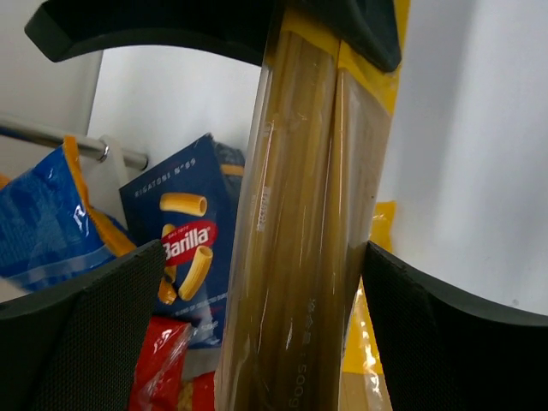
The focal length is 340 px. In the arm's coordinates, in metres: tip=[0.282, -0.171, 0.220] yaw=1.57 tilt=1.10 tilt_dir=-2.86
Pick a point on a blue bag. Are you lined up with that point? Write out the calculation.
Blue bag: at (51, 223)
Going straight down, the gripper lands at: (370, 253)
Error right in the image ≈ -0.248 m
Error up in the image ≈ 0.024 m
Image right, in the arm's axes = (cos(yaw), sin(yaw)) = (cos(1.57), sin(1.57)) = (0.001, 1.000)
Image up, in the arm's axes = (-sin(yaw), cos(yaw)) = (-1.000, 0.001)
Move = error right * image right + error up * image up = -0.248 * (0.001, 1.000) + 0.024 * (-1.000, 0.001) = (-0.024, -0.248) m
Target = tip + move = (0.282, -0.171) + (-0.024, -0.248) = (0.258, -0.419) m
Length of the move = sqrt((-0.024)^2 + (-0.248)^2) = 0.249 m
Lined up (within 0.02 m)? 0.249 >= 0.02, so no
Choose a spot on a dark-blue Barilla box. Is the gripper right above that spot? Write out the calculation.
Dark-blue Barilla box: at (184, 240)
Going straight down, the gripper lands at: (370, 253)
Error right in the image ≈ -0.171 m
Error up in the image ≈ 0.012 m
Image right, in the arm's axes = (cos(yaw), sin(yaw)) = (cos(1.57), sin(1.57)) = (0.001, 1.000)
Image up, in the arm's axes = (-sin(yaw), cos(yaw)) = (-1.000, 0.001)
Move = error right * image right + error up * image up = -0.171 * (0.001, 1.000) + 0.012 * (-1.000, 0.001) = (-0.012, -0.171) m
Target = tip + move = (0.282, -0.171) + (-0.012, -0.171) = (0.270, -0.342) m
Length of the move = sqrt((-0.012)^2 + (-0.171)^2) = 0.171 m
Lined up (within 0.02 m)? 0.171 >= 0.02, so no
